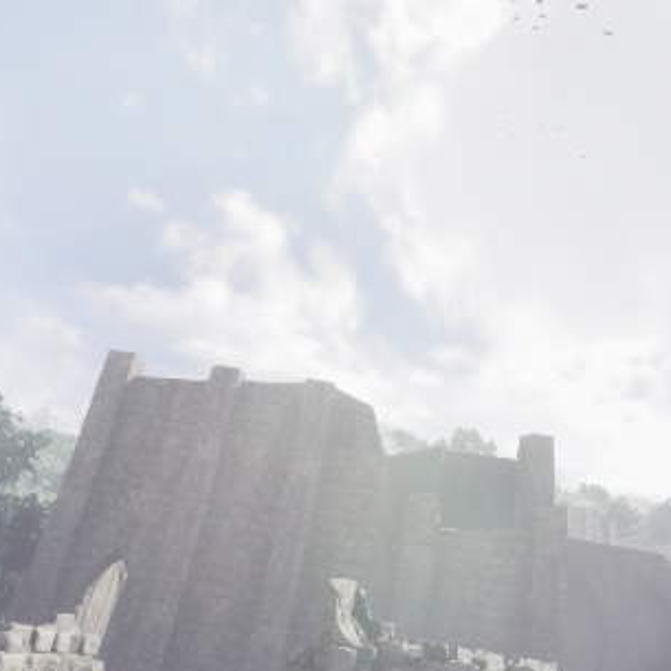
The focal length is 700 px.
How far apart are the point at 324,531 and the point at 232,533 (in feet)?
12.1

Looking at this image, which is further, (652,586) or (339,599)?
(652,586)

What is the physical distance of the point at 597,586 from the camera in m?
36.2

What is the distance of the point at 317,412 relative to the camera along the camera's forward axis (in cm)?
3103

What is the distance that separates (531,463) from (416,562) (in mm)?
8417

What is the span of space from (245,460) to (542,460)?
538 inches

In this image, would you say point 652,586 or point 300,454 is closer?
point 300,454

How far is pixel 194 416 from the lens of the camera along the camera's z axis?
106ft

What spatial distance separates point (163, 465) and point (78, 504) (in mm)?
3532

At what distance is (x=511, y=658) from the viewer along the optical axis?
855 inches

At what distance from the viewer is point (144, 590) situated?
29900mm

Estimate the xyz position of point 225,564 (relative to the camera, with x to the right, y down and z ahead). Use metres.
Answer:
(-4.04, 8.74, 29.76)

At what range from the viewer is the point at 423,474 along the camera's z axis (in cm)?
3886

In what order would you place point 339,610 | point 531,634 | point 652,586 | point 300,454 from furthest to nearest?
point 652,586
point 300,454
point 531,634
point 339,610

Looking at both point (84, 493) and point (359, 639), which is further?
point (84, 493)

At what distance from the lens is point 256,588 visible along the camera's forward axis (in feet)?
96.0

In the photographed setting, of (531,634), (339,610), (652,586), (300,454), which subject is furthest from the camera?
(652,586)

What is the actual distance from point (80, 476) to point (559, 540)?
1958 cm

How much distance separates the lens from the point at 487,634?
27314 millimetres

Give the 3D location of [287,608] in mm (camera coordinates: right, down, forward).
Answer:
(-1560, 10002, 28456)

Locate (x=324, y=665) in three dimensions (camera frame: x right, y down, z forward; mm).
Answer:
(-93, 7324, 17291)

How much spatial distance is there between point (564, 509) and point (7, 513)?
2240cm

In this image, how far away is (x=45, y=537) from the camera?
101 feet
